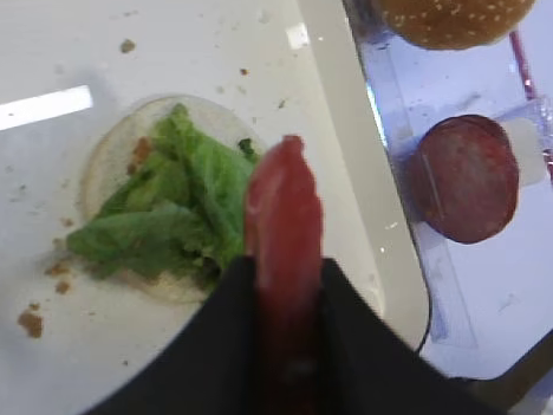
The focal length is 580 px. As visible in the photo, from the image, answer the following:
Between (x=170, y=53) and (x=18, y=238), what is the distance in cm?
10.4

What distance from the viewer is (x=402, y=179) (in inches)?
12.41

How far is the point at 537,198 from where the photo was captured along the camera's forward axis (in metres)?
0.428

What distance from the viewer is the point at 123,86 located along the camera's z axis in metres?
0.250

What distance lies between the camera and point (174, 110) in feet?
0.790

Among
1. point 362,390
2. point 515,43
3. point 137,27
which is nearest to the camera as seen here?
point 362,390

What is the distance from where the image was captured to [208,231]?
0.721ft

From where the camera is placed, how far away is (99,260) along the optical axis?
207 millimetres

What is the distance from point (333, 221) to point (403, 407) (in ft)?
0.811

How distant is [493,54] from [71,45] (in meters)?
0.303

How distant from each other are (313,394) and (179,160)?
0.470ft

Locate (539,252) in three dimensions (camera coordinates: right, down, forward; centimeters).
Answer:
(19.0, 3.2, 42.4)

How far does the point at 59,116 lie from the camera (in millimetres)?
234

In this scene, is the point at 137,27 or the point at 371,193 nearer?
the point at 137,27

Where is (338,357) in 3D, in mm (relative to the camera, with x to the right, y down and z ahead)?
(8, 20, 81)

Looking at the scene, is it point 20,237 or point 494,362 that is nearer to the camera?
point 20,237

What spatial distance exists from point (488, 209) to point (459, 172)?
2.4cm

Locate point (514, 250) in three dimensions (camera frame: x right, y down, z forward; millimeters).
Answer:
(166, 29, 407)

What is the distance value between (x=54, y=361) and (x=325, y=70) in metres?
0.192

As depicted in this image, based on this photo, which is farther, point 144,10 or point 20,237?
point 144,10

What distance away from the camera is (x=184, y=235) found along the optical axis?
8.60 inches

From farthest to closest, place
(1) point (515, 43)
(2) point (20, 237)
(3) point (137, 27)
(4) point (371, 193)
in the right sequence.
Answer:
(1) point (515, 43) → (4) point (371, 193) → (3) point (137, 27) → (2) point (20, 237)

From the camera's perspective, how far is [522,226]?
0.415m
